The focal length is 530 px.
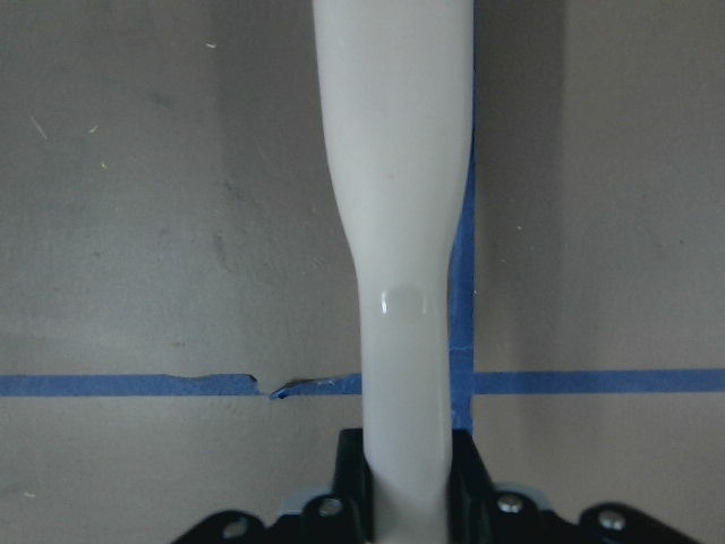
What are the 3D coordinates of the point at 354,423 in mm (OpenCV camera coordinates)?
(-4, 63, 221)

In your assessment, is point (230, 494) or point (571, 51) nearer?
point (571, 51)

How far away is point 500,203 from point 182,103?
0.120 m

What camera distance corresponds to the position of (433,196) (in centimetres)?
13.5

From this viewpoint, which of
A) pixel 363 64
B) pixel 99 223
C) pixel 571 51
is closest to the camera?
pixel 363 64

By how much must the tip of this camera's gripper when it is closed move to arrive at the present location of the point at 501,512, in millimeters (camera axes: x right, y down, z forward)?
(17, -7, -50)

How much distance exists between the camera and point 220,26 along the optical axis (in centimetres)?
18.2

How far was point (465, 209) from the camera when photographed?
192 millimetres

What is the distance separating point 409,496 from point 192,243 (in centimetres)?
12.4

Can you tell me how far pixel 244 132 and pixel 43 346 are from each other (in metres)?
0.127

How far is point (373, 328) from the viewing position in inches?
5.53

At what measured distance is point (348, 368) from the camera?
214 mm

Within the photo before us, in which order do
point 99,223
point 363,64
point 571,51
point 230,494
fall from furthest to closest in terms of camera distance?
point 230,494, point 99,223, point 571,51, point 363,64

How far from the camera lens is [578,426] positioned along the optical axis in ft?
0.703

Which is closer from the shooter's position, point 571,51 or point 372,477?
point 372,477

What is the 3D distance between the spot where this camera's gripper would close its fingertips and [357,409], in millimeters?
61

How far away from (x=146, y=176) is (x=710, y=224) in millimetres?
208

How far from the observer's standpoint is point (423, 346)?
0.452 ft

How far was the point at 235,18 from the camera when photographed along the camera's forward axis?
7.11 inches

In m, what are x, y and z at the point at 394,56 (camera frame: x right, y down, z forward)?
(0.007, -0.053, 0.128)

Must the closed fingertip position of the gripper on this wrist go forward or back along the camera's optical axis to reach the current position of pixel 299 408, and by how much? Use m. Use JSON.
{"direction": "forward", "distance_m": 0.060}

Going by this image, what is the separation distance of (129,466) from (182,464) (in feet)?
0.082

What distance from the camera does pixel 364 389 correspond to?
0.472 feet

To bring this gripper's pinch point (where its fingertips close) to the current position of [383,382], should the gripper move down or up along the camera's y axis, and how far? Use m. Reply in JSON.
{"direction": "up", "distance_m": 0.029}

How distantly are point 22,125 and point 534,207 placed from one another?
19.2 centimetres

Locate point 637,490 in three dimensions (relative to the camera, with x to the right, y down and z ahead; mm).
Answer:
(115, 91, 220)
